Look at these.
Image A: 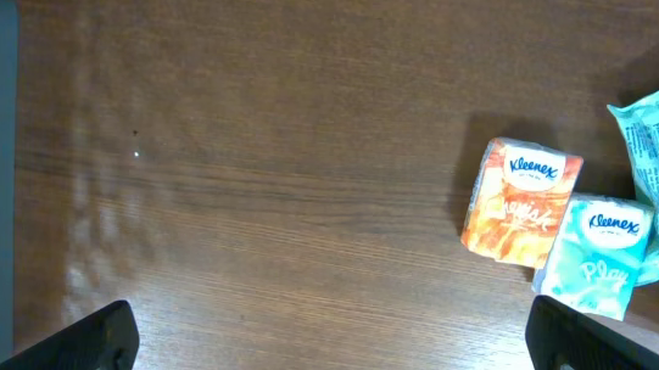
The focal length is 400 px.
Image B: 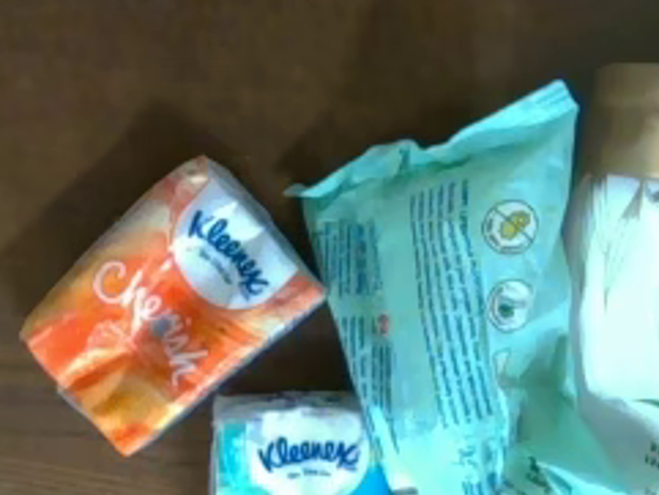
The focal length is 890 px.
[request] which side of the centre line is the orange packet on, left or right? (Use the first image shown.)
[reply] right
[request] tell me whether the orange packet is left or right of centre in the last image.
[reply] left
